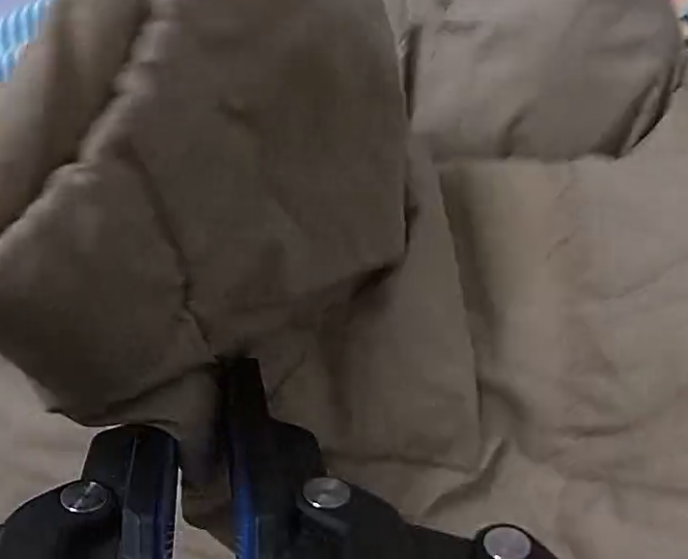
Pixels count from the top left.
Along the camera's viewing axis, point column 16, row 474 is 20.2 cm out.
Measured from the camera, the closer of point column 659, row 495 and point column 596, row 334 is point column 659, row 495.
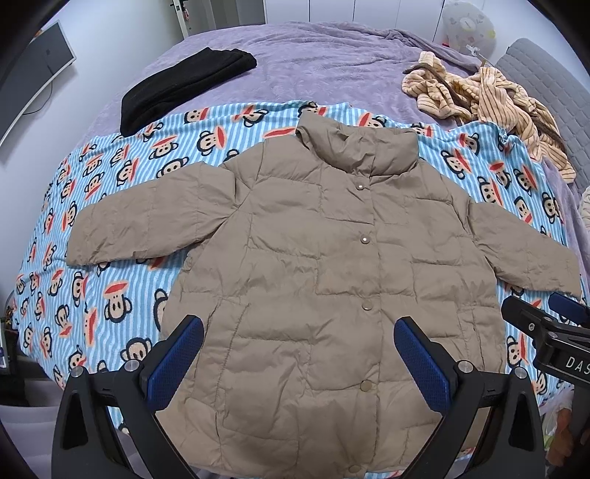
Along the camera's viewing axis, point column 375, row 385 is 23.4 cm out.
Measured from the camera, the closer of point column 306, row 348 and point column 380, row 231 is point column 306, row 348.
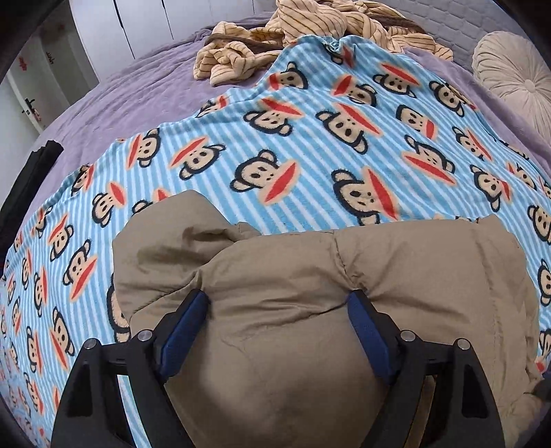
Along the camera's viewing axis, point column 152, row 91 is 41.9 cm out.
Measured from the camera, the closer of point column 246, row 345 and point column 202, row 242 is point column 246, row 345.
